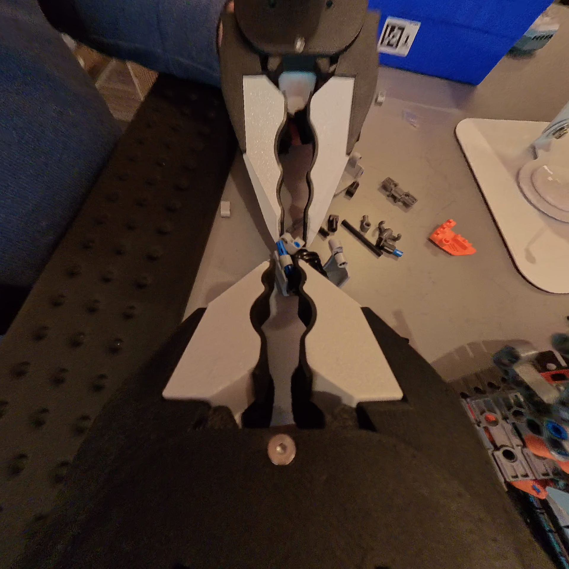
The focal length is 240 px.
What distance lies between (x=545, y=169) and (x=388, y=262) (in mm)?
221

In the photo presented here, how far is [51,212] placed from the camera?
166 millimetres

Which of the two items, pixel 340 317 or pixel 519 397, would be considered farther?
pixel 519 397

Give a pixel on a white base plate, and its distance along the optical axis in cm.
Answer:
(492,191), 25.2 cm

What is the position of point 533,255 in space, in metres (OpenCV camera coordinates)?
(0.235, -0.027, 0.225)

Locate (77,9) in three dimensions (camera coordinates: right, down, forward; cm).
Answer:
(-17.8, -23.7, 20.5)

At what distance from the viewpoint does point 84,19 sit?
21.1 cm

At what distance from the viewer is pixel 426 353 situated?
0.609ft

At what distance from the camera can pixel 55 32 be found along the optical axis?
17.7cm

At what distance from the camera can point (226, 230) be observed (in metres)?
0.21

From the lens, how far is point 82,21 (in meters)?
0.21

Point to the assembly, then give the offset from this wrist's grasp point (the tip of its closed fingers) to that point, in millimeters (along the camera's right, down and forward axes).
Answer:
(284, 261), offset (0, 0, 2)

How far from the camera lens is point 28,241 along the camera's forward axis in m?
0.16

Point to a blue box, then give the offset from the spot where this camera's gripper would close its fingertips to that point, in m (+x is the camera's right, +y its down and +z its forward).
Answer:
(455, 40), offset (0.204, -0.276, 0.132)

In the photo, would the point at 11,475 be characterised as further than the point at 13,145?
No

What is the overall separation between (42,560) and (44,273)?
18.1cm

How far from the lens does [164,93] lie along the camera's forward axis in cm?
23.5

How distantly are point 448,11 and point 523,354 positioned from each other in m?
0.38

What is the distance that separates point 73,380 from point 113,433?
4.71 inches

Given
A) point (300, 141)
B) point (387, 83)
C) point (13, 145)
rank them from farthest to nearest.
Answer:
1. point (387, 83)
2. point (300, 141)
3. point (13, 145)
